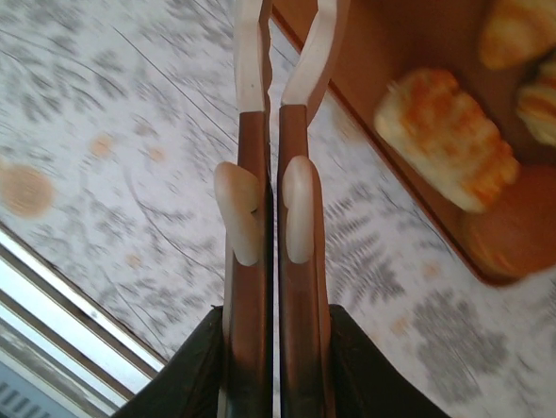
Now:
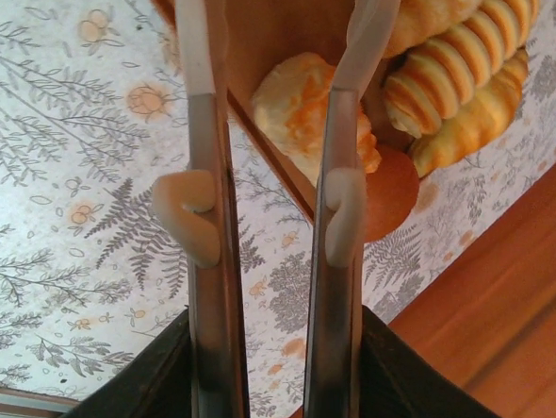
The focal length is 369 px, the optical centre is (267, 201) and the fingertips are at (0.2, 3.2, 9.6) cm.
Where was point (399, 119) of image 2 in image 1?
[539, 128]
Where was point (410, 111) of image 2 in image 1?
[550, 117]
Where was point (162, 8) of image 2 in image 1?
[299, 47]
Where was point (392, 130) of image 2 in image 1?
[538, 147]
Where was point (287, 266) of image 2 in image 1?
[433, 304]
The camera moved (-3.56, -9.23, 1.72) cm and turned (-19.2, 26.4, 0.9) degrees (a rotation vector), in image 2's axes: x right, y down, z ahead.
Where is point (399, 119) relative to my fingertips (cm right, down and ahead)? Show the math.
Match in image 1: (539, 128)
Lens distortion: small
Corrected for the turn = (539, 128) rotated by (19.2, -26.4, -0.9) degrees = (346, 10)
Shift in y = 10 - 119 = -109 px
Pixels from centre = 10 - 201 = -191 px
Depth = (focal length * move down - pixels from centre * move ahead) / shift = (369 * (-9.23) - (-191) * 1.72) / (-109) = (-3405.87 - (-328.52)) / (-109) = -3077.35 / (-109) = 28.2 cm
Right of the camera = (x - centre x) * depth / focal length = (399 - 267) * 28.2 / 369 = 10.1 cm
Down from the camera = (y - centre y) * depth / focal length = (119 - 201) * 28.2 / 369 = -6.3 cm
Offset = (right, down, depth) - fingertips = (10.1, -6.3, 28.2) - (0.2, 3.2, 9.6) = (9.9, -9.5, 18.6) cm
Between the fingers? no
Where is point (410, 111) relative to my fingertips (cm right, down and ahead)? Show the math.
Match in image 1: (550, 117)
Lens distortion: small
Corrected for the turn = (550, 117) rotated by (19.2, -26.4, -0.9) degrees = (355, 1)
Shift in y = 1 - 111 = -110 px
Pixels from centre = 1 - 201 = -200 px
Depth = (focal length * move down - pixels from centre * move ahead) / shift = (369 * (-9.23) - (-200) * 1.72) / (-110) = (-3405.87 - (-344)) / (-110) = -3061.87 / (-110) = 27.8 cm
Right of the camera = (x - centre x) * depth / focal length = (410 - 267) * 27.8 / 369 = 10.8 cm
Down from the camera = (y - centre y) * depth / focal length = (111 - 201) * 27.8 / 369 = -6.8 cm
Offset = (right, down, depth) - fingertips = (10.8, -6.8, 27.8) - (0.2, 3.2, 9.6) = (10.6, -10.0, 18.2) cm
Between the fingers? no
